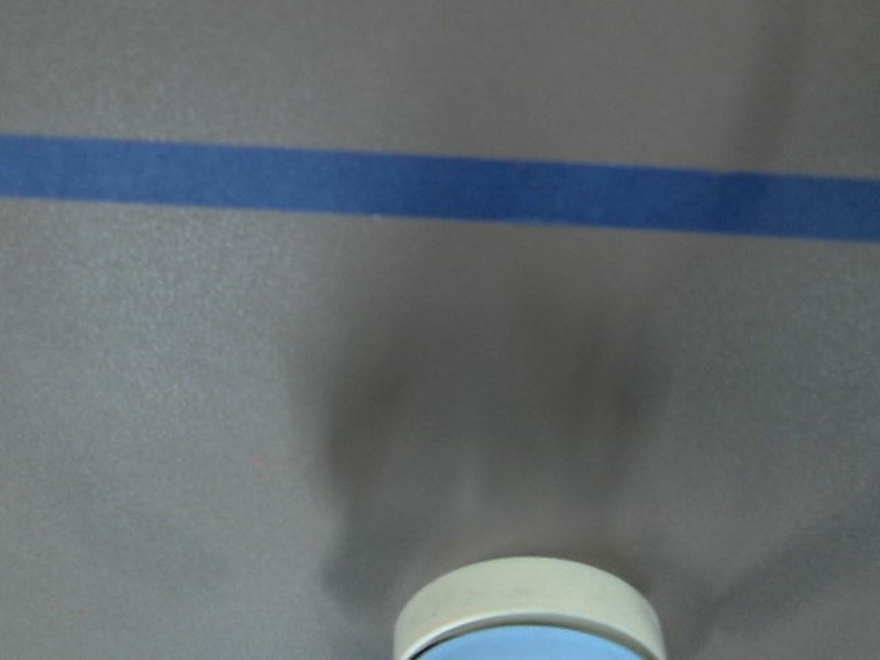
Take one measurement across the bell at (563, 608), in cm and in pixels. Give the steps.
Real size ≈ 5.8 cm
Edges: (403, 608), (652, 608)
Size in the image = 652 - 403 = 249 px
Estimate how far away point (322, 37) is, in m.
0.092
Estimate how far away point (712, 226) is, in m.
0.103
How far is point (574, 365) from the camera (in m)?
0.118
